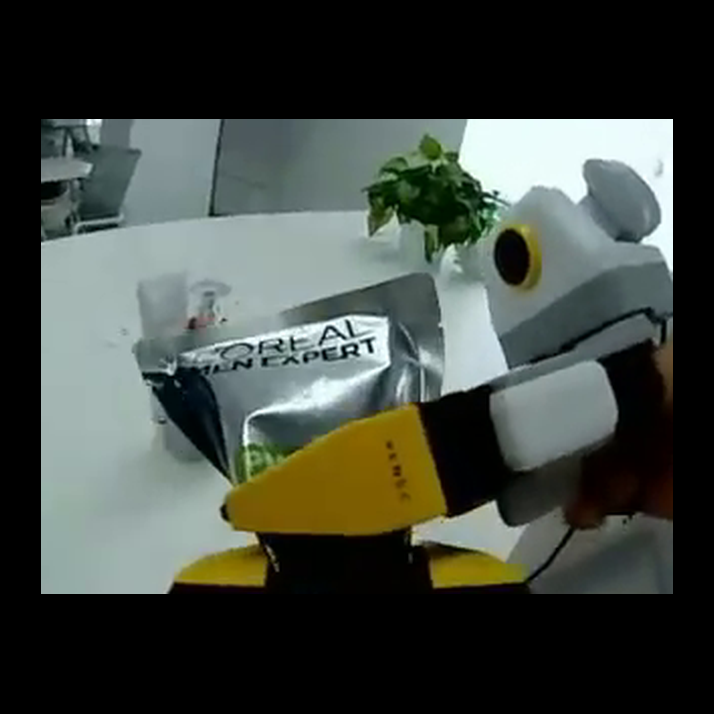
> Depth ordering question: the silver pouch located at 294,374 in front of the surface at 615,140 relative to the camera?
yep
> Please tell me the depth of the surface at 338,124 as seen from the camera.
~2.76 m
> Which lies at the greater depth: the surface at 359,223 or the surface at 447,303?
the surface at 359,223
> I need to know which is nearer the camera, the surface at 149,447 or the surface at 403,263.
the surface at 149,447
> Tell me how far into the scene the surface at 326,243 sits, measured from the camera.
~1.23 m
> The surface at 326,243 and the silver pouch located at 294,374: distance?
~1.16 m
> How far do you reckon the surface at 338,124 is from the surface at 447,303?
~2.38 m
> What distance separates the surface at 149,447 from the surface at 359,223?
~1.33 m
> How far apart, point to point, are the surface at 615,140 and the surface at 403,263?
~1.75 m
